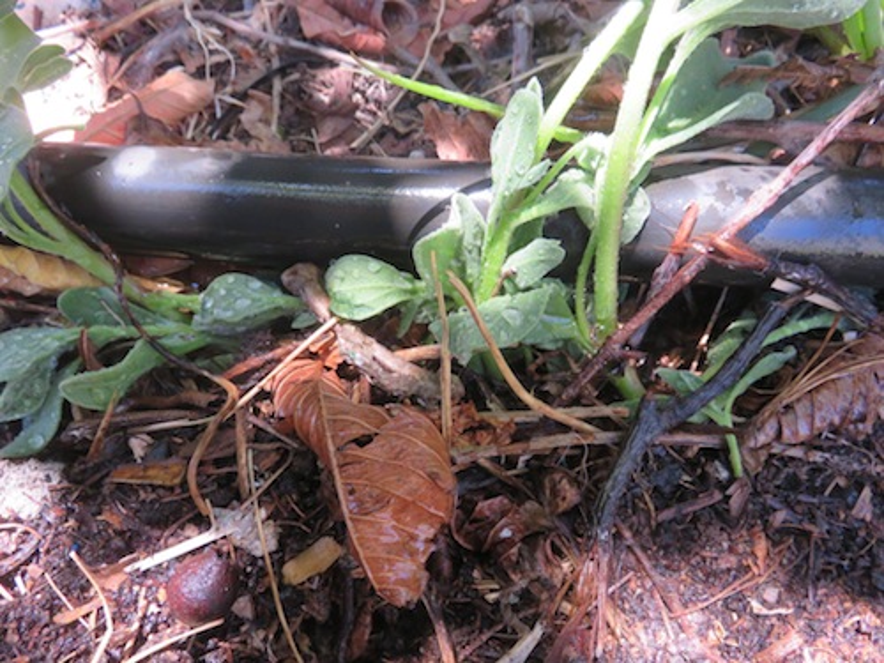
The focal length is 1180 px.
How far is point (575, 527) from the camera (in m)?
0.220
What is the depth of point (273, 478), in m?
0.225
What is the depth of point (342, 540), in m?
0.217
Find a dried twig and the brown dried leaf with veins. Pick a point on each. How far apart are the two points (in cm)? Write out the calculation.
Dried twig: at (510, 372), depth ≈ 22.1 cm
Brown dried leaf with veins: at (375, 476), depth ≈ 21.4 cm
Gap in the image plane ≈ 3.1 cm
Depth gap = 22.1 − 21.4 = 0.7 cm
Total distance = √(gap in the image plane² + depth gap²) = √(3.1² + 0.7²) = 3.2 cm
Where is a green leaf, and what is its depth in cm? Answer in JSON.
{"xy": [124, 372], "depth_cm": 22.8}
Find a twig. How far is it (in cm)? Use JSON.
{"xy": [679, 414], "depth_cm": 22.4}
